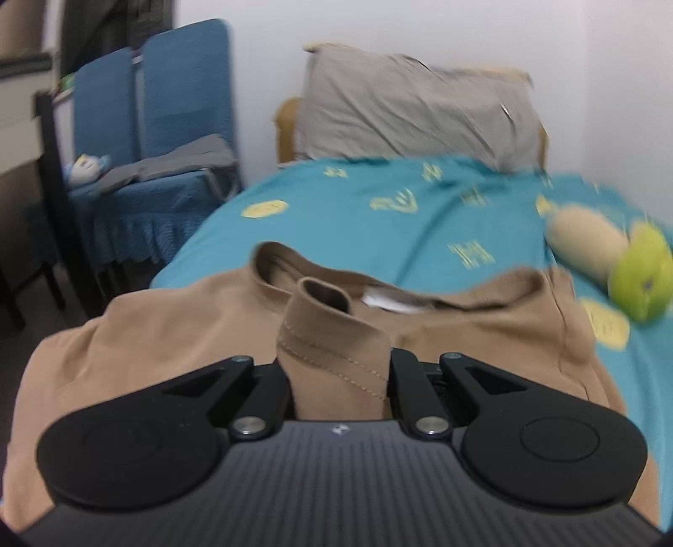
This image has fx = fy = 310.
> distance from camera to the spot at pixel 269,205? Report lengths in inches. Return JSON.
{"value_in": 19}
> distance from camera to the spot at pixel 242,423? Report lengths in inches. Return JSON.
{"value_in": 2}
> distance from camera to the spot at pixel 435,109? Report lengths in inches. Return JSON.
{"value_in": 27}
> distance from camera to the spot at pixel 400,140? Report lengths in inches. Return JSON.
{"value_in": 28}
